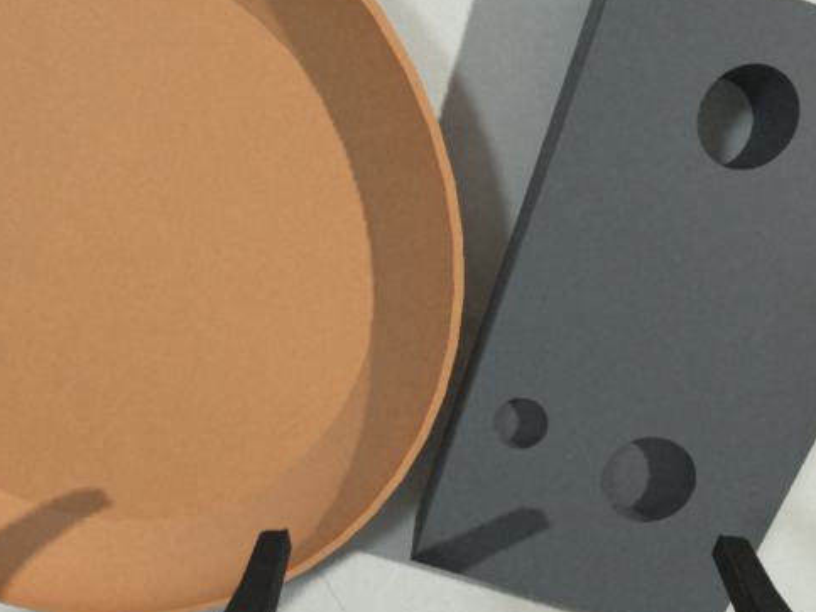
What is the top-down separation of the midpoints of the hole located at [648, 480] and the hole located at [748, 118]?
0.07 m

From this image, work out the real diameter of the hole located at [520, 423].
0.01 m

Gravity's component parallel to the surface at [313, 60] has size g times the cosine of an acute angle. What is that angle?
65°

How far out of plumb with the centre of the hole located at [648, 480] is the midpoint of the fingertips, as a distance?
0.03 m

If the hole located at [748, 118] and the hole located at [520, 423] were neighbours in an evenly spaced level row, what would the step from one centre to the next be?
0.07 m

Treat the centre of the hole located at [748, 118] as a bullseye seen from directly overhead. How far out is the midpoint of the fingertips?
0.08 m

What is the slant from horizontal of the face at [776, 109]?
90°

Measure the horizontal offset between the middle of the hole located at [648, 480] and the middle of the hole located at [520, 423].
0.03 m

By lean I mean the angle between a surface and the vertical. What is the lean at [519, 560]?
90°

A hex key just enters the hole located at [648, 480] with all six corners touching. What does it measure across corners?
0.02 m

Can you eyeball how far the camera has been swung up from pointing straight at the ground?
13°

